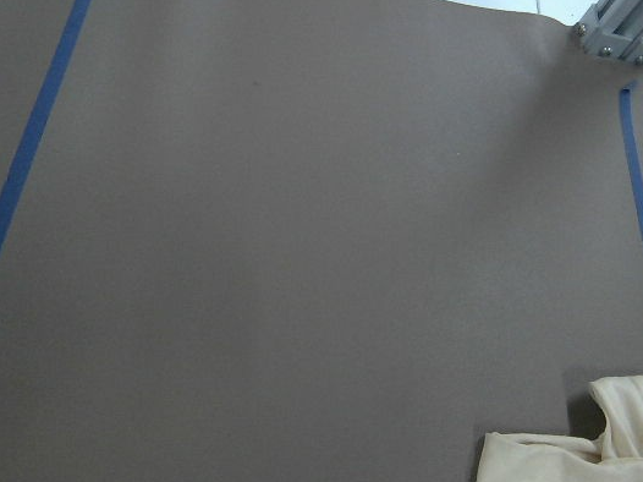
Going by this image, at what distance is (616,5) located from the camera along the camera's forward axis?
406 millimetres

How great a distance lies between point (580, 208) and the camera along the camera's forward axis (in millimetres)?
379

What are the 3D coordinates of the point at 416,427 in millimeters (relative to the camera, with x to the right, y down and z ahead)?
(50, 99, 301)

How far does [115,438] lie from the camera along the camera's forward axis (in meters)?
0.28

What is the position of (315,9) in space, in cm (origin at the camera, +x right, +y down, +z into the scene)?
(-0.4, -16.9, 41.3)

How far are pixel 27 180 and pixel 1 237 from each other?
1.41 inches

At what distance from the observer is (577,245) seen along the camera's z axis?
36.7cm

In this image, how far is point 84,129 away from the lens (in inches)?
13.43

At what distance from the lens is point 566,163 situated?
394 millimetres

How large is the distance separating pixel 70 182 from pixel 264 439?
0.18 metres

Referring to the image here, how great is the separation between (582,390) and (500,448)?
0.07 m

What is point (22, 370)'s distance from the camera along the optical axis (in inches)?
11.08

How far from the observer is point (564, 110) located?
1.358ft

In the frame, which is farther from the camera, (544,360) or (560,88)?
(560,88)

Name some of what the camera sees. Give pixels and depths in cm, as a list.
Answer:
- shirt (606, 476): 30.6 cm

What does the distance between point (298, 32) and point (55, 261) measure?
222mm

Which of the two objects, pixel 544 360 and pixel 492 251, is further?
pixel 492 251

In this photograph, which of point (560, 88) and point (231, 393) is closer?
point (231, 393)
